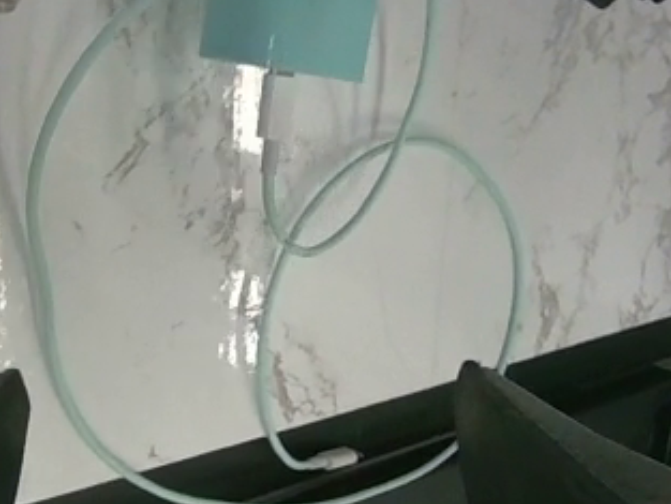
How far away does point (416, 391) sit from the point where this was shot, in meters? 0.335 meters
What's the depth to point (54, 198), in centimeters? 22.0 centimeters
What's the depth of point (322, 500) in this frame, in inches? 12.3 inches
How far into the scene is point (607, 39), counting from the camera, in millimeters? 366 millimeters
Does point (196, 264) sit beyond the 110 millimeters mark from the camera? Yep
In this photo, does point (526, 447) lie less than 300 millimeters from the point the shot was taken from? Yep
